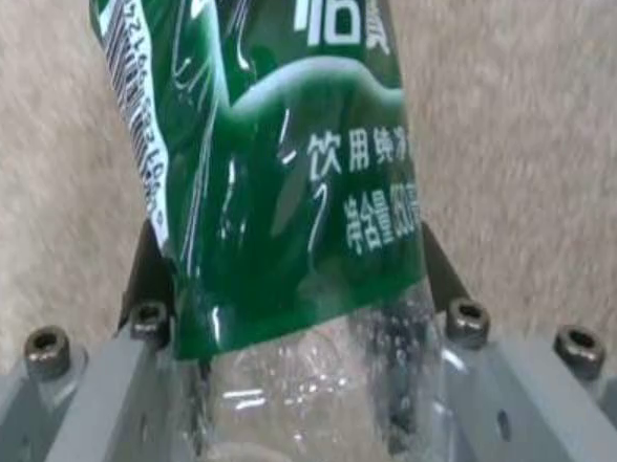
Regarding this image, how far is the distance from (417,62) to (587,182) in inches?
2.91

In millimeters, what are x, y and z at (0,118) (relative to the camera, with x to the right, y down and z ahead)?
(-133, -37, 205)

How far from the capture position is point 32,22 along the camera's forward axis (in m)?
0.206

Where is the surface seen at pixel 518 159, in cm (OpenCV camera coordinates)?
(8.2, -2.1, 21.6)

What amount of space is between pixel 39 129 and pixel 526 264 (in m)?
0.204

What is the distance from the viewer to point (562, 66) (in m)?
0.217

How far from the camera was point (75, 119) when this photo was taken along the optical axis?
0.677 ft

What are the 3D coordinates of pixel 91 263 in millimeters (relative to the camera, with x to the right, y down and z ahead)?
(-91, 10, 206)

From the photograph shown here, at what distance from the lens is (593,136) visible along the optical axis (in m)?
0.217

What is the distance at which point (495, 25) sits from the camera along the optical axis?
21.7 centimetres

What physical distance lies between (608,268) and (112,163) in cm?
19.9

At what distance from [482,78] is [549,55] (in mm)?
27

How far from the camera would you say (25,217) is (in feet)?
0.671

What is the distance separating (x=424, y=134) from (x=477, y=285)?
0.162 ft

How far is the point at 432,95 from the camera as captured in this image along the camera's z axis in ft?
0.704

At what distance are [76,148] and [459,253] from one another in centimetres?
16.1

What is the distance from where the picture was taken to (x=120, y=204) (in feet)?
0.678

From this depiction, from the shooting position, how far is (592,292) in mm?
216
